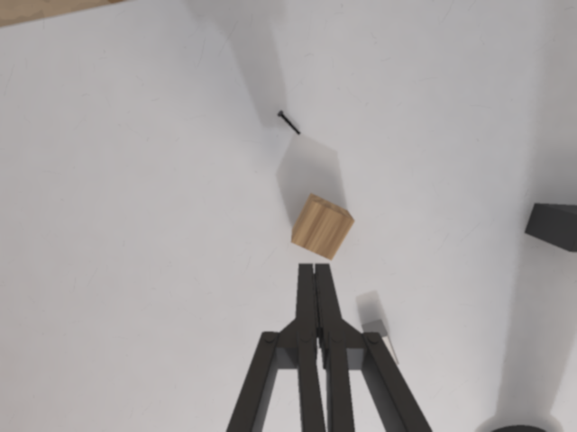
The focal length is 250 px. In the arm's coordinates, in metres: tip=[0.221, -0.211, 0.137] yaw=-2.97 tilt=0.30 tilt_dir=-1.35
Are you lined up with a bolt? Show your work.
Bolt: pixel (288, 121)
Going straight down, the gripper lands at: (309, 238)
Gap right in the picture ≈ -0.016 m
Gap up in the picture ≈ 0.089 m
Picture right, in the arm's axes = (cos(yaw), sin(yaw)) = (cos(-2.97), sin(-2.97)) = (-0.985, -0.171)
Picture up, in the arm's axes = (-sin(yaw), cos(yaw)) = (0.171, -0.985)
Move = gap right × picture right + gap up × picture up = -0.016 × (-0.985, -0.171) + 0.089 × (0.171, -0.985) = (0.031, -0.085) m
Target = tip + move = (0.221, -0.211) + (0.031, -0.085) = (0.252, -0.296) m
Distance to move = √(0.031² + (-0.085)²) = 0.090 m
Lined up (within 0.02 m)? 0.090 ≥ 0.02, so no
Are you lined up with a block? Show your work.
Block: pixel (321, 227)
Going straight down, the gripper lands at: (309, 238)
Gap right in the picture ≈ 0.006 m
Gap up in the picture ≈ 0.019 m
Picture right, in the arm's axes = (cos(yaw), sin(yaw)) = (cos(-2.97), sin(-2.97)) = (-0.985, -0.171)
Picture up, in the arm's axes = (-sin(yaw), cos(yaw)) = (0.171, -0.985)
Move = gap right × picture right + gap up × picture up = 0.006 × (-0.985, -0.171) + 0.019 × (0.171, -0.985) = (-0.003, -0.020) m
Target = tip + move = (0.221, -0.211) + (-0.003, -0.020) = (0.218, -0.231) m
Distance to move = √((-0.003)² + (-0.020)²) = 0.02022 m
Lined up (within 0.02 m)? 0.02022 ≥ 0.02, so no
